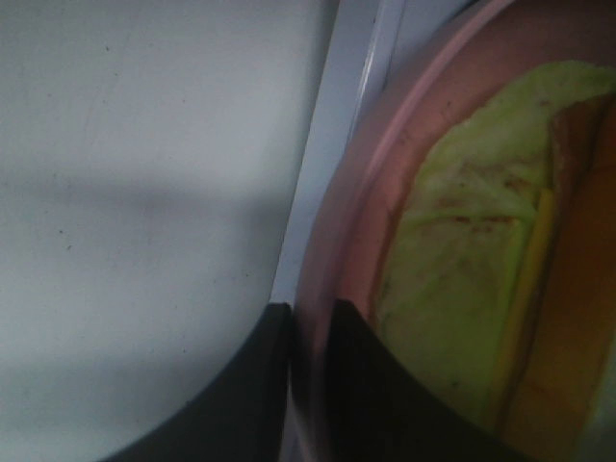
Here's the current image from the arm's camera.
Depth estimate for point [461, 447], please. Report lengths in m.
Somewhere near 0.062 metres.
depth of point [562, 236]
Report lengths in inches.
Depth: 5.8 inches.
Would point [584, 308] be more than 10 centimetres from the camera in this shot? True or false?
True
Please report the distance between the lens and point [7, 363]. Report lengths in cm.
I'd estimate 16.7 centimetres.
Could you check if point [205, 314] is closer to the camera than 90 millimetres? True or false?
False
